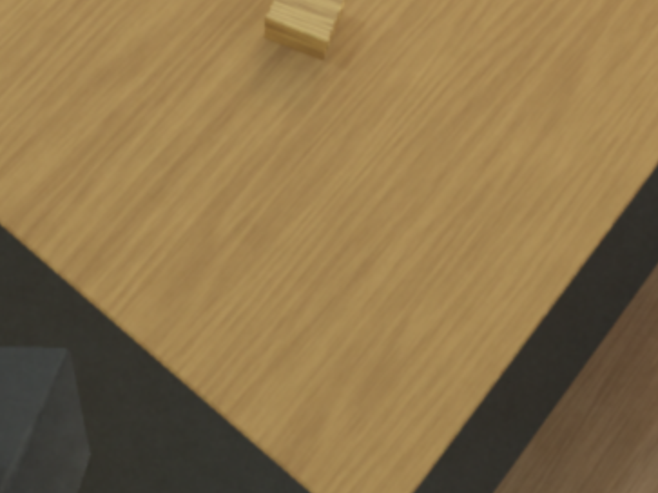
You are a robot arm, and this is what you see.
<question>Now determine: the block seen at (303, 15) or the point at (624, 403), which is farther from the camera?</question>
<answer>The point at (624, 403)</answer>
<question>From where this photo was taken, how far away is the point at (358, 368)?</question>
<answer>38.4 centimetres</answer>
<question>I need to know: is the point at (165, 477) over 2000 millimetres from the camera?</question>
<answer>No</answer>
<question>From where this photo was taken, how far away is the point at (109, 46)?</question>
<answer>39.5 centimetres</answer>
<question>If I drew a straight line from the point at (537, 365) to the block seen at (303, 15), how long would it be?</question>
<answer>87.1 centimetres</answer>
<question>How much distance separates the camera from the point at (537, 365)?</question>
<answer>112.4 centimetres</answer>
